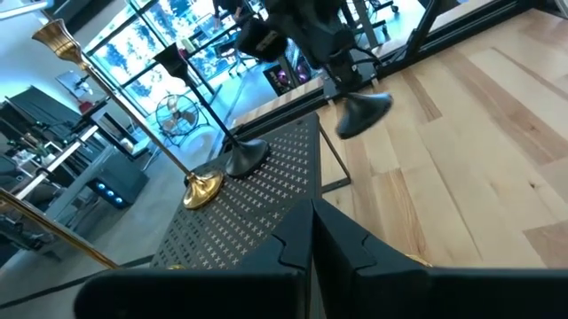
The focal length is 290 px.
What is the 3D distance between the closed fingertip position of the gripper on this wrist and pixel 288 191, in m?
0.193

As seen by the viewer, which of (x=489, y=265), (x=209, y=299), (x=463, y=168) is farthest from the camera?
(x=463, y=168)

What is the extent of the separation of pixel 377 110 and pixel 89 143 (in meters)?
4.203

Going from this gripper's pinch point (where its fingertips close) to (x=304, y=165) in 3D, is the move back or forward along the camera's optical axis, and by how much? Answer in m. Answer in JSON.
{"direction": "forward", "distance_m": 0.213}

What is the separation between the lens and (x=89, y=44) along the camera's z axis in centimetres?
428.3

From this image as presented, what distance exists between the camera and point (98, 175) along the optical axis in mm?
3234

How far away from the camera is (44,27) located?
26.8 centimetres

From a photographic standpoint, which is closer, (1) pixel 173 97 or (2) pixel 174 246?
(2) pixel 174 246

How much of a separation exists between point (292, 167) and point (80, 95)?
4633 mm

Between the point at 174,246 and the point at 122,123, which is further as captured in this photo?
the point at 122,123

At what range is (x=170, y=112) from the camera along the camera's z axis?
156.93 inches

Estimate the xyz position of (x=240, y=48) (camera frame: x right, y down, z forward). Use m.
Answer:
(-0.055, -0.141, 0.353)

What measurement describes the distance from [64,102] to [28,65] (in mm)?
565

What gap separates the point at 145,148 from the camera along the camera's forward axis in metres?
4.159

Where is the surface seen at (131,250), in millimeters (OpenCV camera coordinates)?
(-1379, 785, 2552)

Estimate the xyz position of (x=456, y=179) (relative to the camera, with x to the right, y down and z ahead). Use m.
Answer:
(0.223, 0.022, 0.372)

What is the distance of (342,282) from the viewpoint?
0.067 metres

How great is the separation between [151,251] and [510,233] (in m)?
2.546

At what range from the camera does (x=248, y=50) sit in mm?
359

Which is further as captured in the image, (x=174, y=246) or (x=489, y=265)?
(x=174, y=246)

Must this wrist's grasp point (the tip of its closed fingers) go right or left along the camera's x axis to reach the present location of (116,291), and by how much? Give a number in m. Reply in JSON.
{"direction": "left", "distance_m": 0.031}

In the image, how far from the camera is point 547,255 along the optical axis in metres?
0.262

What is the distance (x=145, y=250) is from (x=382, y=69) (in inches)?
95.98

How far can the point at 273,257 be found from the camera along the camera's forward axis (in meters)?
0.062

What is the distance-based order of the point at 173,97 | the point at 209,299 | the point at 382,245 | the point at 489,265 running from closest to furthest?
1. the point at 209,299
2. the point at 382,245
3. the point at 489,265
4. the point at 173,97

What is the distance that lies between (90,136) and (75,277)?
69.42 inches

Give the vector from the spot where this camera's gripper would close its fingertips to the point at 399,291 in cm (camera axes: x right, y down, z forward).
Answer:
(0.6, -0.1, -7.0)
